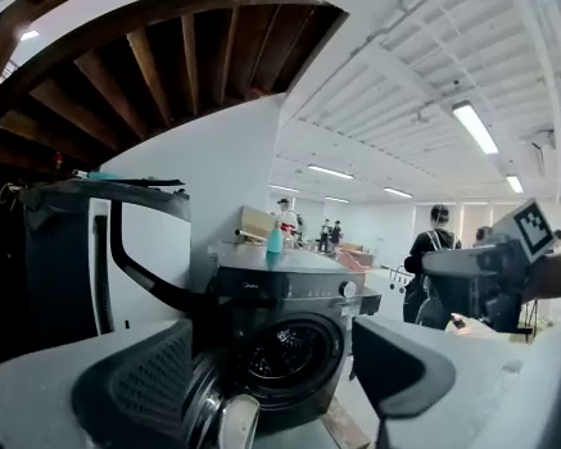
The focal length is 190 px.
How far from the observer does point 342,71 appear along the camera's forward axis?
4.617ft

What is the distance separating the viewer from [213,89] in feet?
4.786

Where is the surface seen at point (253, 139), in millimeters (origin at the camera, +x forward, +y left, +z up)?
(2018, 293, 942)

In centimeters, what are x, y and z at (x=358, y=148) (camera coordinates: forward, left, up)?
(345.5, -150.7, 147.1)

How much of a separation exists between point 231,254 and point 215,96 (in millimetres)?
1603

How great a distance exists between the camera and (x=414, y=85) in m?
1.370

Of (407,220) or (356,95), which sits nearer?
(356,95)

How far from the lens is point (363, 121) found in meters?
2.561

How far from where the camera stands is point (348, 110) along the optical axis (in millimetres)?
2393

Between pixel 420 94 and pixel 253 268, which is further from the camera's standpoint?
pixel 420 94

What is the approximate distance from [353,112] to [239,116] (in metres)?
1.585

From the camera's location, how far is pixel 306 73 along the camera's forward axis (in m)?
1.521

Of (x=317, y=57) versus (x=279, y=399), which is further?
(x=317, y=57)

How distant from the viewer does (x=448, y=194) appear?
4.707 metres

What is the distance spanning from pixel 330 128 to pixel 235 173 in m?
1.955

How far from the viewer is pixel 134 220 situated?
0.564 metres

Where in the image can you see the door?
(225, 426)

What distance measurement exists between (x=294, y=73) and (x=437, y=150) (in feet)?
9.293
